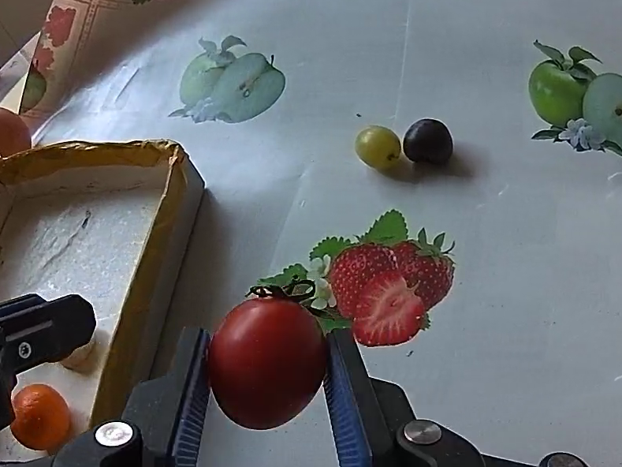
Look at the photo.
Please work out how wide the red tomato at x=266, y=355 is. [centimetres] Format: JSON
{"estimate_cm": 2.8}
The orange at x=42, y=416 and the red tomato at x=266, y=355: which one is nearer to the camera? Format: JSON
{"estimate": "red tomato"}
Distance between the orange at x=42, y=416 and the red tomato at x=266, y=355 please
[centimetres] Format: JSON
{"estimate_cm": 16.8}
